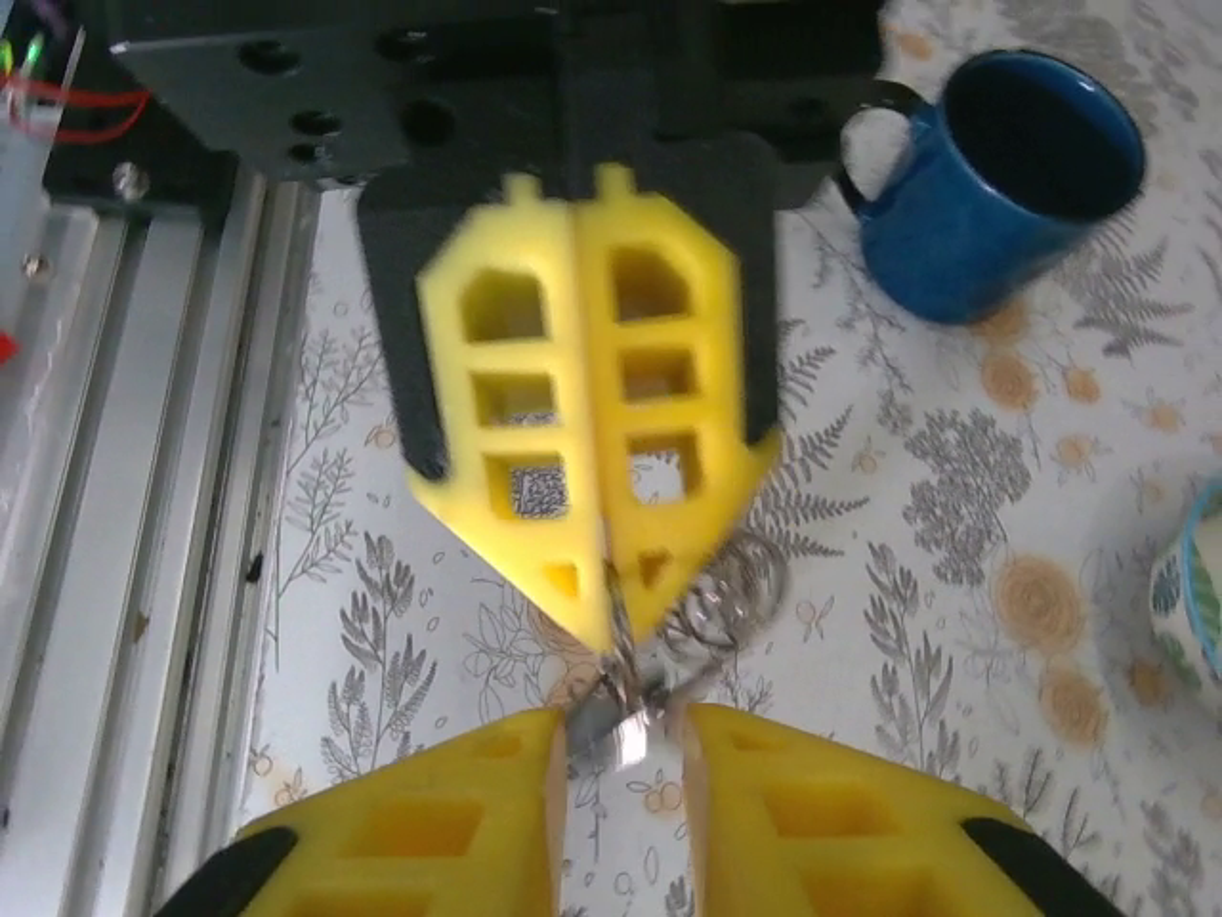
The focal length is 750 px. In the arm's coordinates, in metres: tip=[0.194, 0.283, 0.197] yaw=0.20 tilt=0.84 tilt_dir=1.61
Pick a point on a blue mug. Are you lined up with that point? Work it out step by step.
Blue mug: at (1024, 157)
Where the gripper would land if lowered vertically: (529, 755)
Gap right in the picture ~ 0.214 m
Gap up in the picture ~ 0.249 m
Picture right, in the arm's axes = (cos(yaw), sin(yaw)) = (cos(0.20), sin(0.20)) = (0.980, 0.199)
Picture up, in the arm's axes = (-sin(yaw), cos(yaw)) = (-0.199, 0.980)
Move = gap right * picture right + gap up * picture up = 0.214 * (0.980, 0.199) + 0.249 * (-0.199, 0.980) = (0.160, 0.287) m
Goal = tip + move = (0.194, 0.283) + (0.160, 0.287) = (0.354, 0.570) m
Length of the move = sqrt(0.160**2 + 0.287**2) = 0.329 m
Lined up (within 0.02 m)? 0.329 >= 0.02, so no
